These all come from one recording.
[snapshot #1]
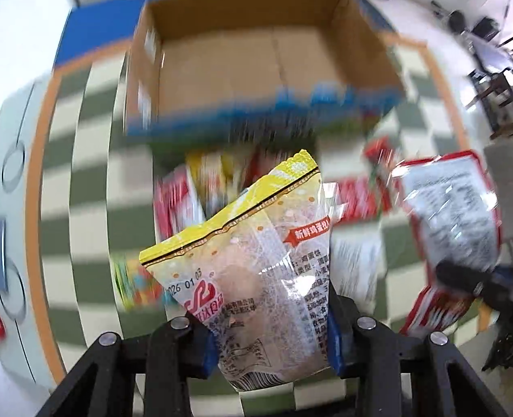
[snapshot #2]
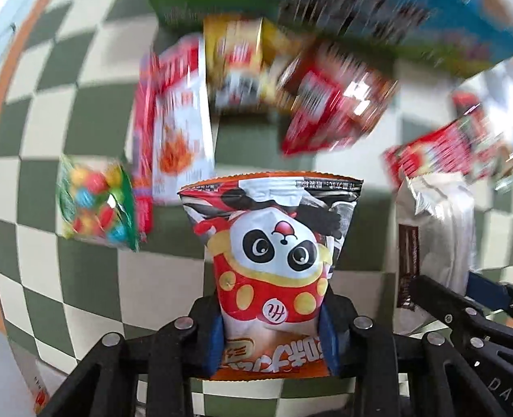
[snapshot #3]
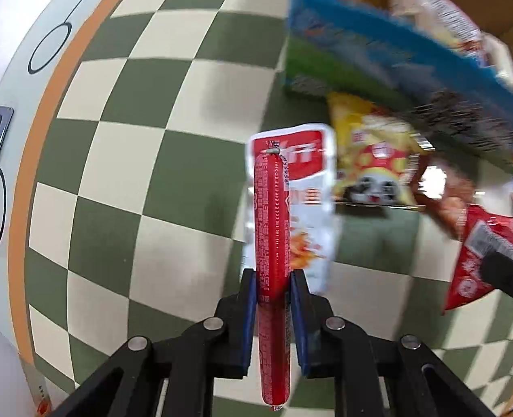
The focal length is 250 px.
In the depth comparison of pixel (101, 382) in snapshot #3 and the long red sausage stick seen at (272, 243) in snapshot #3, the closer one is pixel (101, 382) in snapshot #3.
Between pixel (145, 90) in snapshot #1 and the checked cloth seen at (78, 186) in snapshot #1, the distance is 0.177 metres.
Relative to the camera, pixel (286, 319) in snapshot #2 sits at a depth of 0.088 metres.
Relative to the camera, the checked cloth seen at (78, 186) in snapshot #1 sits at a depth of 0.312 metres.
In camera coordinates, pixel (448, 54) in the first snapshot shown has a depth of 1.438 metres.
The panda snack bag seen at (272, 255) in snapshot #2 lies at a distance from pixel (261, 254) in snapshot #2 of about 0.004 metres.
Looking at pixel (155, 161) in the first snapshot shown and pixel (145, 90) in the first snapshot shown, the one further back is pixel (155, 161) in the first snapshot shown.
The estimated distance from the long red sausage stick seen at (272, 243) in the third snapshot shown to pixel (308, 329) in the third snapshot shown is 0.044 metres.
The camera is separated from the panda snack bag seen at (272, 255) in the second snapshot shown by 0.088 metres.
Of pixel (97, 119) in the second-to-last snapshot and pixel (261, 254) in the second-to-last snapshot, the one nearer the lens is pixel (261, 254) in the second-to-last snapshot.
